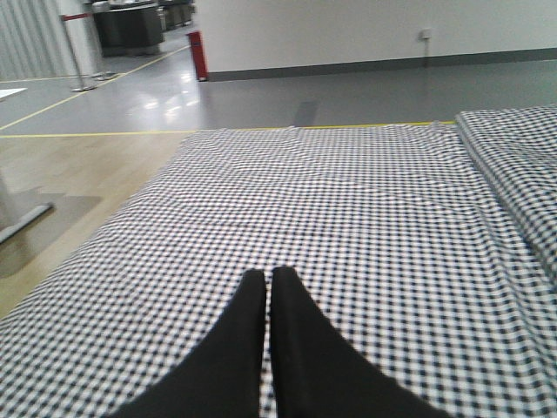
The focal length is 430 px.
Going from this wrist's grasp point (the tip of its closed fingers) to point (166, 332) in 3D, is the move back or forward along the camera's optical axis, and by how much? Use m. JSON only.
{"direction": "forward", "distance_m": 0.616}

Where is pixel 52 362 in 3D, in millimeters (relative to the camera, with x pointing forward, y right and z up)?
(710, -351, -280)

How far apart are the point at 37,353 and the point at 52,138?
3336mm

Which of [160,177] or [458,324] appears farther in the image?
[160,177]

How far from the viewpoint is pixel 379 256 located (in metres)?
0.865

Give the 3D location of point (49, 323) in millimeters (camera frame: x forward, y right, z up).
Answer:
(792, -398, -241)

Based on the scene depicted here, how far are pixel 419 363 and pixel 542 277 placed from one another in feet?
0.987

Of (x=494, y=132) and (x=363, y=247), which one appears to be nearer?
(x=363, y=247)

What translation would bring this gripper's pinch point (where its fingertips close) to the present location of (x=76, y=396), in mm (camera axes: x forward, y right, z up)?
(526, -286, -275)

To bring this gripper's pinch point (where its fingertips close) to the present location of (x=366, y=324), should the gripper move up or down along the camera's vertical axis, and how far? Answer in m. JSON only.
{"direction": "down", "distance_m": 0.187}

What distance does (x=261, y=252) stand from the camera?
0.917 metres

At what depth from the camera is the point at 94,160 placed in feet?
9.965

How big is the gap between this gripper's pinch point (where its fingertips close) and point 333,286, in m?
0.703

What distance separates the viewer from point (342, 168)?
126.7 cm

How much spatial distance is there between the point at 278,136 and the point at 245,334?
1.531m

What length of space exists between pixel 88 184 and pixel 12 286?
0.977 metres

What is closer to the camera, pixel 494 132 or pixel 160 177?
pixel 494 132

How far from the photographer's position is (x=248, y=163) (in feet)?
4.532

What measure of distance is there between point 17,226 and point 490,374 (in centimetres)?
227.3

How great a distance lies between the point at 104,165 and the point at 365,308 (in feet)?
8.392

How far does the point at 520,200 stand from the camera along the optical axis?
909mm

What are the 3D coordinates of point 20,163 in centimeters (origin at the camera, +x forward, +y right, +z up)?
(316.7, -180.2, 20.0)

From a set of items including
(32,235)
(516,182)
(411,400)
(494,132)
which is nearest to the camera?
(411,400)

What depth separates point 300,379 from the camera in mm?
68

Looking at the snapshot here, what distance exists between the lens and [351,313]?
73.2 cm

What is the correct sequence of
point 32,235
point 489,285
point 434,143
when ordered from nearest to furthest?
1. point 489,285
2. point 434,143
3. point 32,235

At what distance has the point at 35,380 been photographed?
68.3cm
